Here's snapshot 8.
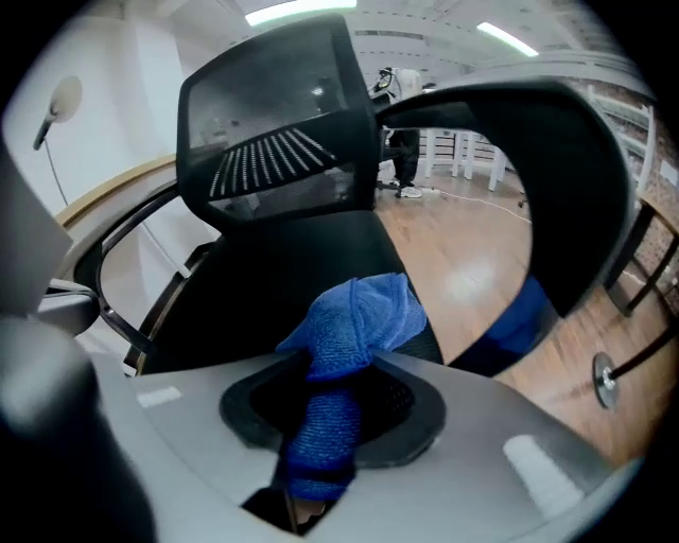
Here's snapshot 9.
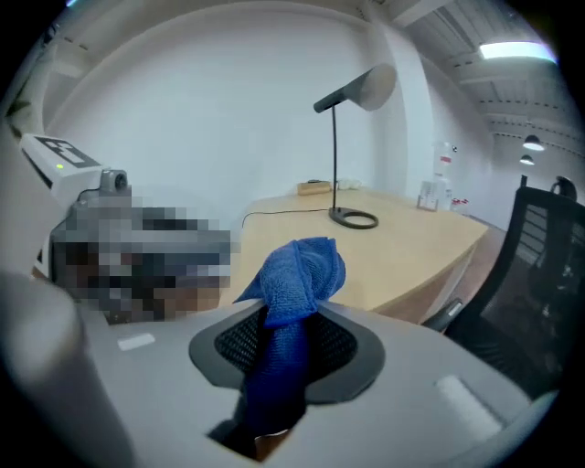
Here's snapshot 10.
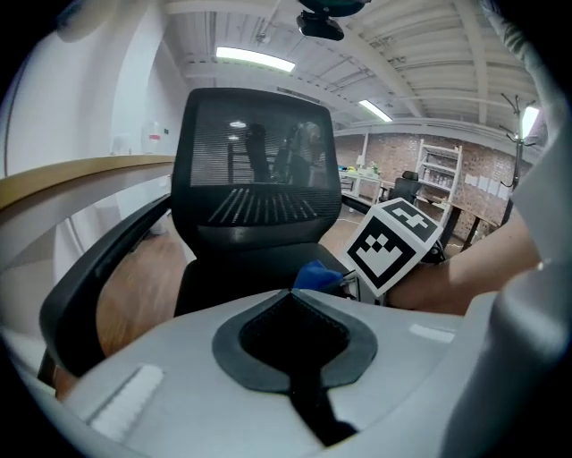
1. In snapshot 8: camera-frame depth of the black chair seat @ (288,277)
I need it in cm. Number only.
27.1
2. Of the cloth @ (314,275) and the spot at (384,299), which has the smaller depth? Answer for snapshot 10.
spot at (384,299)
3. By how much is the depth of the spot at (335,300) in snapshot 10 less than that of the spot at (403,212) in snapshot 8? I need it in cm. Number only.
121.7
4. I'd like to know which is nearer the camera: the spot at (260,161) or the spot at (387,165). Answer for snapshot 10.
spot at (260,161)
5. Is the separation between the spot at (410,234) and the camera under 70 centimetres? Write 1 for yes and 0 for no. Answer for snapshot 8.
0
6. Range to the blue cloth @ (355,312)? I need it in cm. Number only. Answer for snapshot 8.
10.7
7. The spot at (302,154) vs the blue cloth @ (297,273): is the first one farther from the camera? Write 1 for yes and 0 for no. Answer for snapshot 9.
1
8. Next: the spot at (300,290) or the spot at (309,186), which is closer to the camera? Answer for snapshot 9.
spot at (300,290)
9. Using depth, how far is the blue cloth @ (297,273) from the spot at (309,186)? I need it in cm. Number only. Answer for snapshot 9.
99.6
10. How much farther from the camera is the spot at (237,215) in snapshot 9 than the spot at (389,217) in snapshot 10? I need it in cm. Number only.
98.8
